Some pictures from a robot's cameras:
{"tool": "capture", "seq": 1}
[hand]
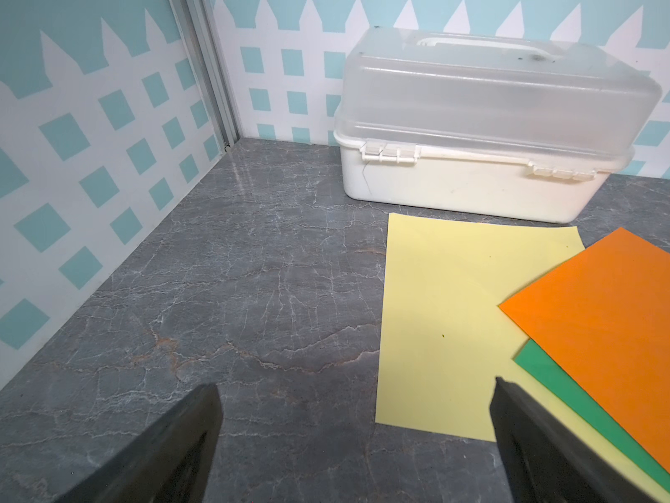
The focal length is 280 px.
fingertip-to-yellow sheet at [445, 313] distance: 15 cm
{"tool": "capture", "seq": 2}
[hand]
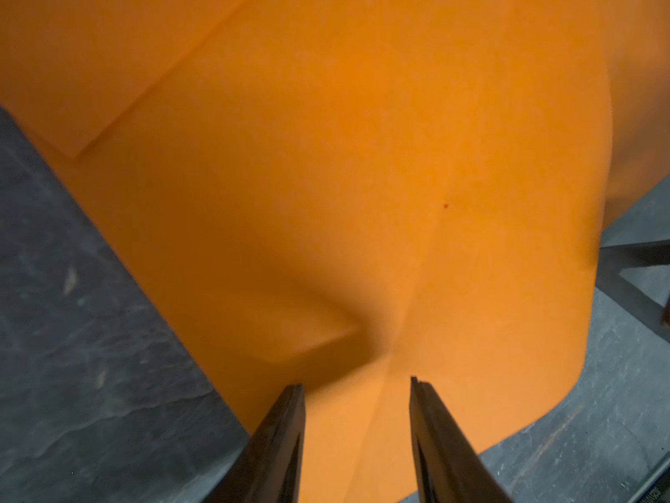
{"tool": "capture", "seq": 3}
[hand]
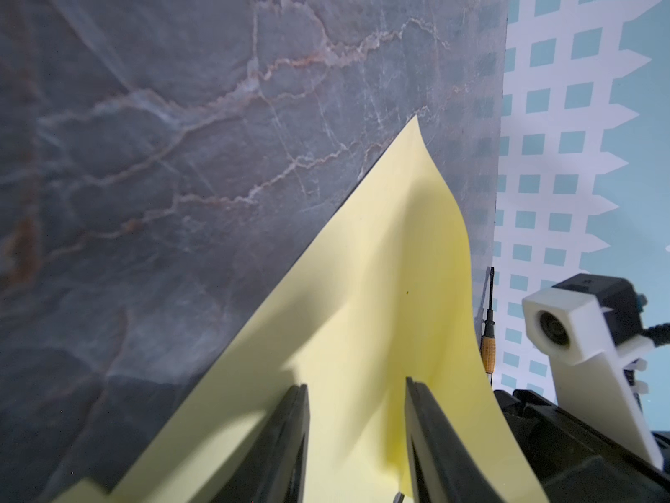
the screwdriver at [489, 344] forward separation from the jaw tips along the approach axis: 27 cm
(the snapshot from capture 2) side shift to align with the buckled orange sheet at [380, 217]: right by 1 cm
